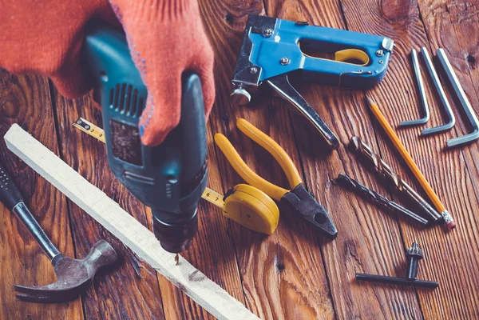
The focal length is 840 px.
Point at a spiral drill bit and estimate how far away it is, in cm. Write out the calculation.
Position in the image: (396, 179)
Edge pixels: (351, 138), (448, 222)
Size in pixels = sqrt((448 - 351)^2 + (222 - 138)^2) = 128 px
Actual size: about 13.8 cm
Depth = focal length * actual size / size in pixels = 840 * 13.8 / 128 = 90.6 cm
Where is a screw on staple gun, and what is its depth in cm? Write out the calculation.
Position in the image: (289, 56)
Edge pixels: (236, 62), (388, 62)
Size in pixels = 388 - 236 = 152 px
Actual size: about 17.1 cm
Depth = focal length * actual size / size in pixels = 840 * 17.1 / 152 = 94.5 cm
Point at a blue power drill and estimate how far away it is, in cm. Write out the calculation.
Position in the image: (138, 161)
Edge pixels: (96, 22), (191, 242)
Size in pixels = sqrt((191 - 96)^2 + (242 - 22)^2) = 240 px
Actual size: about 19.7 cm
Depth = focal length * actual size / size in pixels = 840 * 19.7 / 240 = 69.0 cm
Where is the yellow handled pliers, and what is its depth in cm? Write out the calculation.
Position in the image: (271, 190)
Edge pixels: (216, 134), (336, 234)
Size in pixels = sqrt((336 - 216)^2 + (234 - 134)^2) = 156 px
Actual size: about 16.6 cm
Depth = focal length * actual size / size in pixels = 840 * 16.6 / 156 = 89.4 cm
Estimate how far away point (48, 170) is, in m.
0.93
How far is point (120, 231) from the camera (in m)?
0.89
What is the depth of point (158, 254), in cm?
87.8
